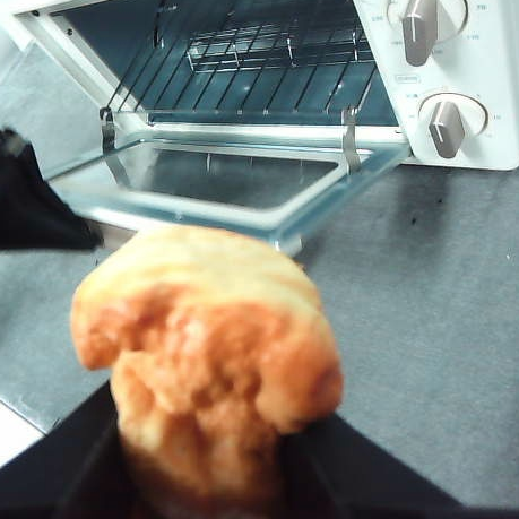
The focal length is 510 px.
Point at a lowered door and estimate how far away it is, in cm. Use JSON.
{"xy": [213, 191], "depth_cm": 48.2}
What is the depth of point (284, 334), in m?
0.079
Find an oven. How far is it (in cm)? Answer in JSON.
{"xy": [473, 91], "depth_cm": 27.0}
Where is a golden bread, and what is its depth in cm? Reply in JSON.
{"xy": [206, 354], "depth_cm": 7.8}
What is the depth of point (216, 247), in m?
0.099
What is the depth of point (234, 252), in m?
0.098
